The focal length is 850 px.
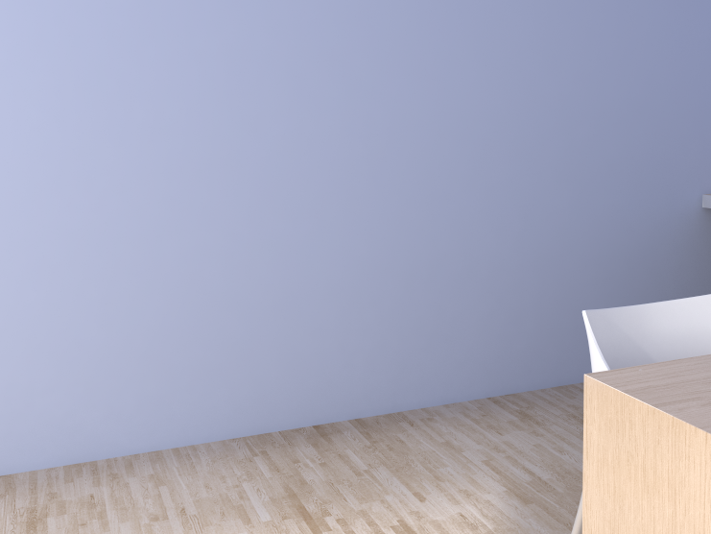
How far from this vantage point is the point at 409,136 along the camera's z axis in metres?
3.53

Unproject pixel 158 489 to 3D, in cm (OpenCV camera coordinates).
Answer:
(-70, 79, 304)

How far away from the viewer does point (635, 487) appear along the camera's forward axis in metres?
1.80

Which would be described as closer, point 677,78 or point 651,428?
point 651,428

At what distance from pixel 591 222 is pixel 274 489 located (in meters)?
1.91

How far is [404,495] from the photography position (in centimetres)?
296

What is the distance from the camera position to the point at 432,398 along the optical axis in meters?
3.78

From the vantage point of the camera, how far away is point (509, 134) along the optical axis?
3694 mm

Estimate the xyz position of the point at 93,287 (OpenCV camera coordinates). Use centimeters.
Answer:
(-99, 8, 318)

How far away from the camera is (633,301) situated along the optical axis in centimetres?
408

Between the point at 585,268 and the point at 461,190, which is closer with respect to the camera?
the point at 461,190

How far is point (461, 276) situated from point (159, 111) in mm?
1463

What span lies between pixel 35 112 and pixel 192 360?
1.11 metres

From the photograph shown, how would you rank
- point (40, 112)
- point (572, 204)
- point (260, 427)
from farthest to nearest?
point (572, 204) > point (260, 427) > point (40, 112)

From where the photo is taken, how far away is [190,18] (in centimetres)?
314

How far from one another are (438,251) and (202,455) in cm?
129

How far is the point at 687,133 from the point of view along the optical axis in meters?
4.03

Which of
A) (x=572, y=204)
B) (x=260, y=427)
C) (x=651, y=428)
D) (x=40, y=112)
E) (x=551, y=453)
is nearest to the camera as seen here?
(x=651, y=428)

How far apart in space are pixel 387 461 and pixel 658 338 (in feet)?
4.12

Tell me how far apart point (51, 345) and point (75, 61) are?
3.45 ft

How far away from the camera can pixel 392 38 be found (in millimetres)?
3433

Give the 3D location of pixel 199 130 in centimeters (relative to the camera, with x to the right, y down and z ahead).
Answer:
(-60, -52, 322)

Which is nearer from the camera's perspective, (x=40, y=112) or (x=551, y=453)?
(x=40, y=112)
